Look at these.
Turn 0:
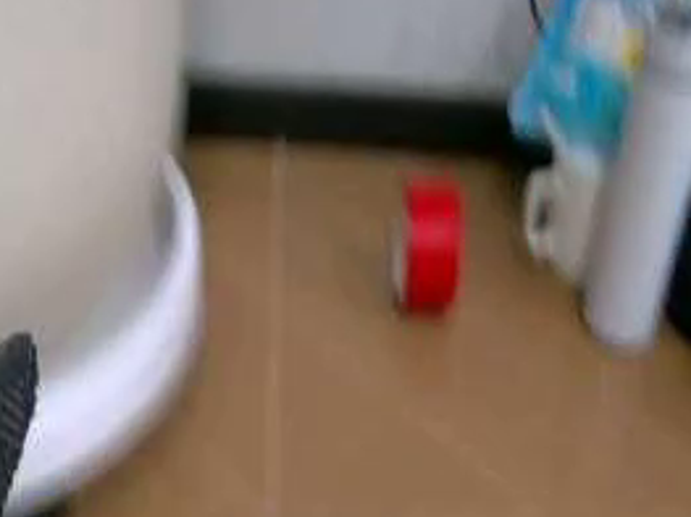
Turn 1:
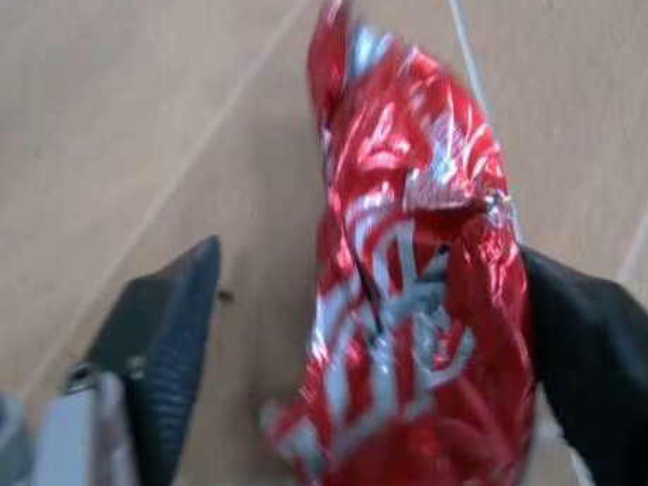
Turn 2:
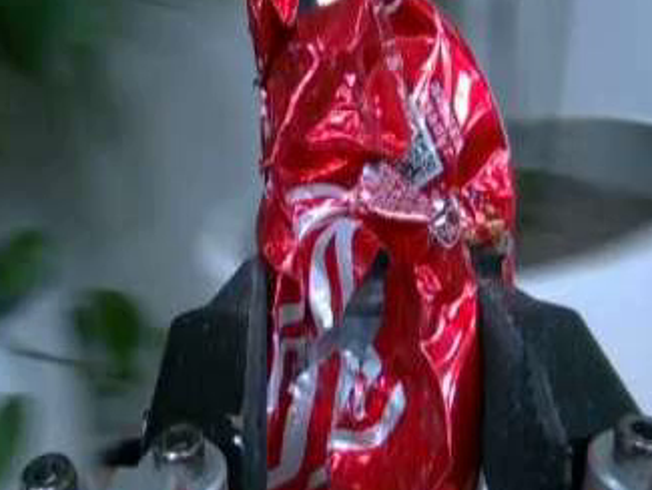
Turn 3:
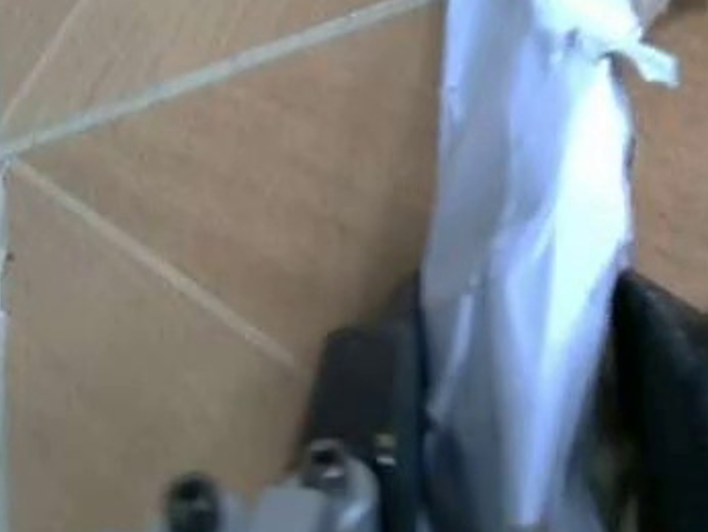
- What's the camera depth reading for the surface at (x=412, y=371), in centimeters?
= 10.9
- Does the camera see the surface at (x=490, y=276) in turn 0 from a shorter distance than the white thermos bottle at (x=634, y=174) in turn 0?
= Nope
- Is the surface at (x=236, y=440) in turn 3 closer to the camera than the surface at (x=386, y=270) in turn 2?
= Nope
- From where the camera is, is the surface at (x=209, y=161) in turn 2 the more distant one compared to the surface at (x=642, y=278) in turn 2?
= Yep
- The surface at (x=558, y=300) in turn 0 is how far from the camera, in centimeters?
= 83.5
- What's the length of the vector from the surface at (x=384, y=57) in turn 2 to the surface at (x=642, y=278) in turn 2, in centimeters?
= 28.1
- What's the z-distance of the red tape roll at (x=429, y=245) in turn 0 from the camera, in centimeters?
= 74.5
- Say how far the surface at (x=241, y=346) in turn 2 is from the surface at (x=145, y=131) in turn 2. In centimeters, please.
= 107.0
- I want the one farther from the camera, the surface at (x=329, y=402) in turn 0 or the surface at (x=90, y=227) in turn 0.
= surface at (x=329, y=402) in turn 0
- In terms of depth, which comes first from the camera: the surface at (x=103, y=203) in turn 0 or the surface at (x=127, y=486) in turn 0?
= surface at (x=103, y=203) in turn 0
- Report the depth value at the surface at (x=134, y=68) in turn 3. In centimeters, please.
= 17.4
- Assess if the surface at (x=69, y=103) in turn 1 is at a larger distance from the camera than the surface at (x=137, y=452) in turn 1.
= Yep
